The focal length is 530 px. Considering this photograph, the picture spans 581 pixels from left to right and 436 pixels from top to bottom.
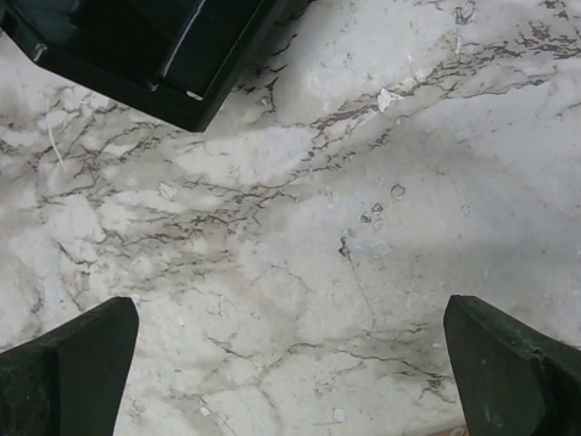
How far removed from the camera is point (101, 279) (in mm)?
309

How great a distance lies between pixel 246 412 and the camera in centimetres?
27.9

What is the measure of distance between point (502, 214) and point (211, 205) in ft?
0.447

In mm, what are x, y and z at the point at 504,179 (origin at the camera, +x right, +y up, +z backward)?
(82, 15, -199)

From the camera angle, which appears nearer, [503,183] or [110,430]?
[110,430]

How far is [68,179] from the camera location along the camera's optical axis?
30.6 centimetres

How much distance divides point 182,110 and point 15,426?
14.7cm

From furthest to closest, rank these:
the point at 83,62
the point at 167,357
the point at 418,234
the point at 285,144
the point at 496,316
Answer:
1. the point at 167,357
2. the point at 285,144
3. the point at 418,234
4. the point at 83,62
5. the point at 496,316

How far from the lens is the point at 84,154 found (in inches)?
11.66

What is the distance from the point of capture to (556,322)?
19.9 cm

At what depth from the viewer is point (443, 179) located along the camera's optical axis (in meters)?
0.210

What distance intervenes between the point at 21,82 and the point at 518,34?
0.863ft

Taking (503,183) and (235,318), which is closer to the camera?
(503,183)

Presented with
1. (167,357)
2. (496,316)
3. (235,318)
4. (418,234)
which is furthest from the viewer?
(167,357)

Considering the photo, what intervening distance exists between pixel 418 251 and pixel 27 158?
0.235 metres

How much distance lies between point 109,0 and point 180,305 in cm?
15.3

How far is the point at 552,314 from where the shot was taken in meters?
0.200

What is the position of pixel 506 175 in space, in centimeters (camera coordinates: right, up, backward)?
(8.3, 1.6, -19.9)

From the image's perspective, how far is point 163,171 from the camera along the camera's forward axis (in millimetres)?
273

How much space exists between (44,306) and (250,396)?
152 mm

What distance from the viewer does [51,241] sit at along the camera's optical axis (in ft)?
1.058

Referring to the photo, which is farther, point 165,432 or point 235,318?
point 165,432

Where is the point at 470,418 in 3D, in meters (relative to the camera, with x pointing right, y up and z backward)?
(0.045, -0.050, -0.128)
